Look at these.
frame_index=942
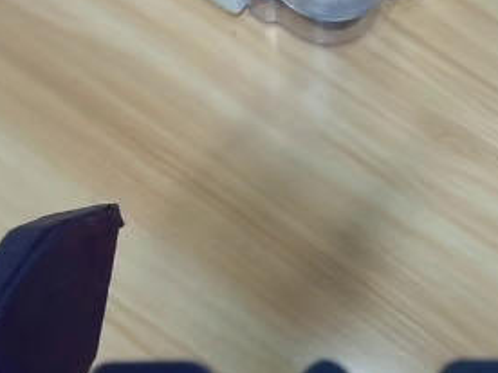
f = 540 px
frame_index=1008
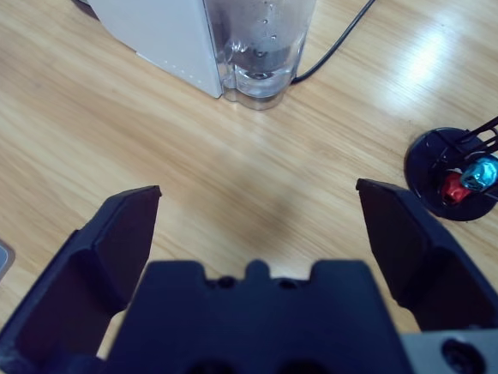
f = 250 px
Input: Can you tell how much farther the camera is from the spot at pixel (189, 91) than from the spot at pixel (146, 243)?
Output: 216 mm
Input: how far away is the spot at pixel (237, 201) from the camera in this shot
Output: 287 mm
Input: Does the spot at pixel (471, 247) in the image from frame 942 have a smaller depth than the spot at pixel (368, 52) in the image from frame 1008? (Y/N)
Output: Y
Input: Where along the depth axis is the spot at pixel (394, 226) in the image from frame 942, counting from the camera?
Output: 289 mm
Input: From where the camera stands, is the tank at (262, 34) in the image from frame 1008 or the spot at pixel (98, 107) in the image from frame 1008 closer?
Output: The tank at (262, 34) in the image from frame 1008
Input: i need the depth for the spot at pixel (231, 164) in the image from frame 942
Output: 305 mm
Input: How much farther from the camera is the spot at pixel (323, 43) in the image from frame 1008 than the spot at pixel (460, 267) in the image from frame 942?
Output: 59 mm
